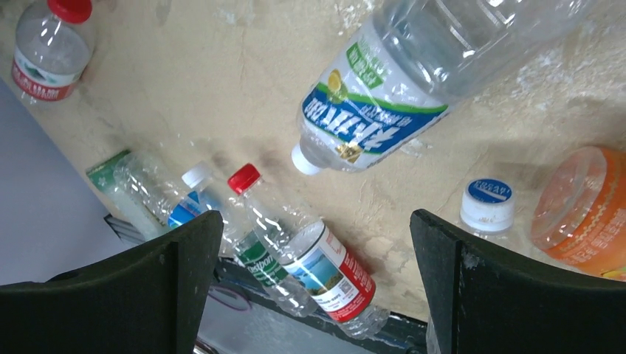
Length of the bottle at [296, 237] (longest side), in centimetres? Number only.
22.1

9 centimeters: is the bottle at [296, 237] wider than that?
No.

